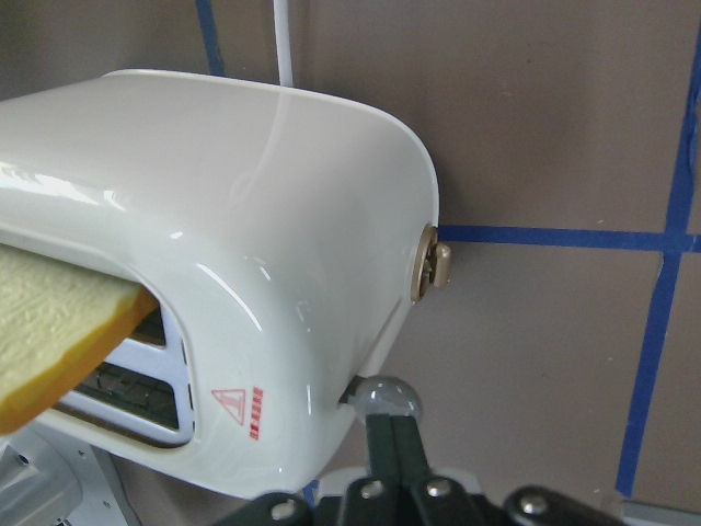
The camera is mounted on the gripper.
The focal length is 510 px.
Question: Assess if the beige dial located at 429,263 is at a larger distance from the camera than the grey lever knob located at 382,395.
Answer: Yep.

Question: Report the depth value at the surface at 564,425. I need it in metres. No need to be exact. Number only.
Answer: 0.33

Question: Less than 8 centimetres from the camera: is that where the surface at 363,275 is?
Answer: Nope.

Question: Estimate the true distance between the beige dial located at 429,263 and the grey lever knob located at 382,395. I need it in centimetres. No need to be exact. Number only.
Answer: 9

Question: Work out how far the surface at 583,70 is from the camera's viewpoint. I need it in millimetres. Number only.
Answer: 233

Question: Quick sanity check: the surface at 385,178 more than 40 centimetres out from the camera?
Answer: Nope.

